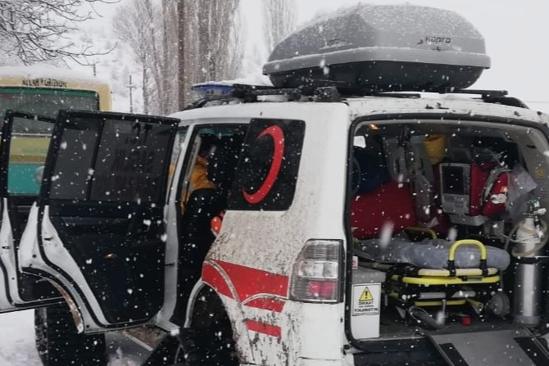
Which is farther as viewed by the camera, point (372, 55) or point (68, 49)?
point (68, 49)

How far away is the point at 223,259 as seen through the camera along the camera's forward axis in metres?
4.28

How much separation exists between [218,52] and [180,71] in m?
2.44

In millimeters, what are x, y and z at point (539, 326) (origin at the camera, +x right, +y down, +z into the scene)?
(1483, 803, 4558)

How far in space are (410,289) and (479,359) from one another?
684mm

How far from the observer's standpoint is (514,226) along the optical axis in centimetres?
485

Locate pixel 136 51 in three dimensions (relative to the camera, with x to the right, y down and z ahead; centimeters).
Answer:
(-522, -493, 3186)

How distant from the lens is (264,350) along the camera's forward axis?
3.92 meters

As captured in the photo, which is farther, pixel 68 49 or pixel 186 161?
pixel 68 49

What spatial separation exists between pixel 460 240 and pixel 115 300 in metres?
2.08

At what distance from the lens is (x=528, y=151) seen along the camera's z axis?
4790mm

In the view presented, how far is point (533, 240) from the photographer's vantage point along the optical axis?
4.68 m

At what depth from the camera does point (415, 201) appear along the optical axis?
219 inches

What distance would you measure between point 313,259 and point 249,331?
59 cm

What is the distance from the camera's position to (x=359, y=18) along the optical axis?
4426mm

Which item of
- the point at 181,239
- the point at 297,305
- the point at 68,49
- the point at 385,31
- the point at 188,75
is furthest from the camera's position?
the point at 188,75

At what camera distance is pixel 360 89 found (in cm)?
447

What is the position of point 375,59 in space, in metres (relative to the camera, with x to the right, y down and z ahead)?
(0.52, -0.63, 4.29)

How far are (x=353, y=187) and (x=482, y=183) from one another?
0.81 m

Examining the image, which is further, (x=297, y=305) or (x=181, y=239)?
(x=181, y=239)

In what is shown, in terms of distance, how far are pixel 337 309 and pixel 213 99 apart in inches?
79.7

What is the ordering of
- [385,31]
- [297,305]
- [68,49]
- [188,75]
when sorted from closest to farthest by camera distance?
[297,305] < [385,31] < [68,49] < [188,75]

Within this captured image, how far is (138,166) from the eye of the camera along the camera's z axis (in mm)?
5134
